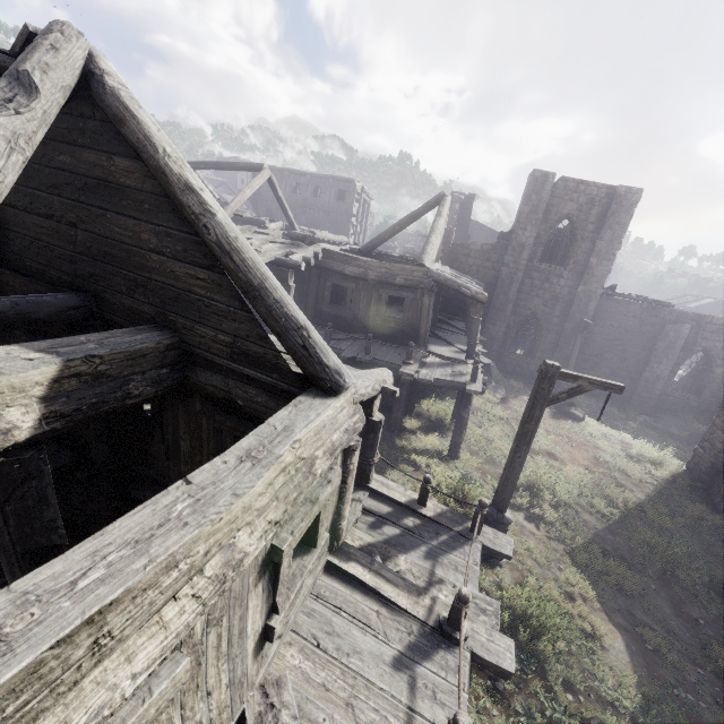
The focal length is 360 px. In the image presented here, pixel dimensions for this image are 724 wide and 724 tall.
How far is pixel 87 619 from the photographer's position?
63.4 inches

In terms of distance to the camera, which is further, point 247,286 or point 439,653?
point 439,653

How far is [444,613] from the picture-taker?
5.25m

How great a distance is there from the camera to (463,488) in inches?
406

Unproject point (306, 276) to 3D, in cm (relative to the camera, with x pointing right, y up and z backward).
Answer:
(-233, 356, -1509)

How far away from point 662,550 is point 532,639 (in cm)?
635

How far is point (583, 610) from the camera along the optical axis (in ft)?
24.6

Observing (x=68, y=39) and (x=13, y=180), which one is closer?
(x=13, y=180)

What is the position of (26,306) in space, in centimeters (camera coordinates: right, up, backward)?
(-428, 71, -462)

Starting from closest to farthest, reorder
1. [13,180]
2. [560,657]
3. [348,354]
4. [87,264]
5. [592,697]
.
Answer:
1. [13,180]
2. [87,264]
3. [592,697]
4. [560,657]
5. [348,354]

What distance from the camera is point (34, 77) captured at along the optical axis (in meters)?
3.68

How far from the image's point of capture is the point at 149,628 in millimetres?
2018

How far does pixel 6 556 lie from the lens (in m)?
3.76

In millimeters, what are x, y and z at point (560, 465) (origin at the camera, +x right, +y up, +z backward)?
(7562, -3943, -13789)

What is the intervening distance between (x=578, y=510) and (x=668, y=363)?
16408mm

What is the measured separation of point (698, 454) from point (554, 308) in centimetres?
1129

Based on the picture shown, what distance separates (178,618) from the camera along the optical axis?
2166 millimetres

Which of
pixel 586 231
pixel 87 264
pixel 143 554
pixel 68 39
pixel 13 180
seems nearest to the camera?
pixel 143 554

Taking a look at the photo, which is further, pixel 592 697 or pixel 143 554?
pixel 592 697

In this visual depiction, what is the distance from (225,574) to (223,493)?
56 centimetres

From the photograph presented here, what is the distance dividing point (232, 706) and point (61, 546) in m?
2.62

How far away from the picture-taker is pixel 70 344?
391 cm

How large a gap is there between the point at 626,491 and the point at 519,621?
28.4 ft
